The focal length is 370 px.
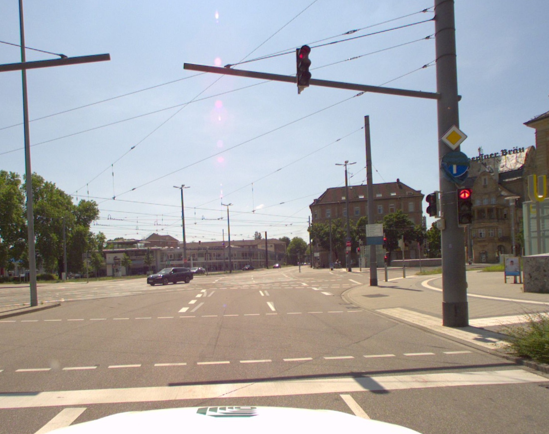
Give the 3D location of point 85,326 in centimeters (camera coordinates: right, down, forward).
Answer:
(-518, 291, 912)

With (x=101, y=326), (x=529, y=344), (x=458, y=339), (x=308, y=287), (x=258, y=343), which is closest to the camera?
(x=529, y=344)

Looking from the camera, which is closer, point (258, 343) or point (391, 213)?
point (258, 343)

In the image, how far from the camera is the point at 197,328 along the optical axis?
8.82m

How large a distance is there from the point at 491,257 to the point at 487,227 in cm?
625

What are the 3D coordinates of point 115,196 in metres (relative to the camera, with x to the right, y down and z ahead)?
(-9.23, -1.17, 20.35)

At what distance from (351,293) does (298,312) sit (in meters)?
8.12

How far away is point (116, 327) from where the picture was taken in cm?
889

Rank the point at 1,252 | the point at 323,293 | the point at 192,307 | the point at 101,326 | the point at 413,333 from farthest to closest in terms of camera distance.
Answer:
1. the point at 1,252
2. the point at 323,293
3. the point at 192,307
4. the point at 101,326
5. the point at 413,333

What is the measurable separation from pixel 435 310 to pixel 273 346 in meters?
6.87

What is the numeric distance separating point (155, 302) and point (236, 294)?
4.91m

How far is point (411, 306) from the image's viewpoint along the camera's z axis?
12.9 m

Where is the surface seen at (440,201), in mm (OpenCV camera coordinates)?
(3895, -300, 9667)

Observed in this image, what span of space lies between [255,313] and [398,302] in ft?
18.3

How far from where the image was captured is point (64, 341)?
7.07 m

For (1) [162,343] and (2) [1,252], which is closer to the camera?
(1) [162,343]

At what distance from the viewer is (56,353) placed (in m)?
5.95

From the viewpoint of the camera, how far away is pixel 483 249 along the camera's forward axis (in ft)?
283

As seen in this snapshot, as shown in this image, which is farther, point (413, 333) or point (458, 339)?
point (413, 333)

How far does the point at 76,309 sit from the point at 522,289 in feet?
56.0

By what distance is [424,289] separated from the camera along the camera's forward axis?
18.6 m

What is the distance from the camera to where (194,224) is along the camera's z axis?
111 ft

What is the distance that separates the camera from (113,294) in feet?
66.6
